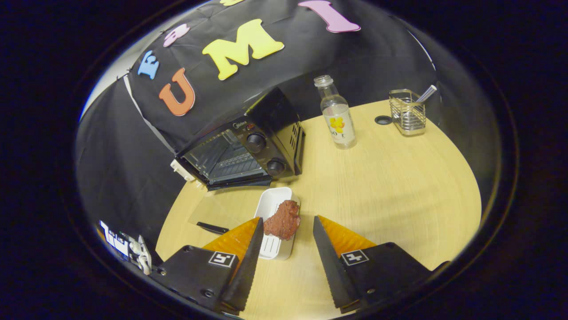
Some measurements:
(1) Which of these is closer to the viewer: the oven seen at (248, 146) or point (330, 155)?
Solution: the oven seen at (248, 146)
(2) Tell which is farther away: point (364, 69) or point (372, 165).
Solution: point (364, 69)
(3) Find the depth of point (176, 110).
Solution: 0.604 m
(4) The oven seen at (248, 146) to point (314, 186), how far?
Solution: 0.151 m
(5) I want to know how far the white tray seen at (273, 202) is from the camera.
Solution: 0.270 m
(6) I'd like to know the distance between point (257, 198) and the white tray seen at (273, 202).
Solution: 0.060 m
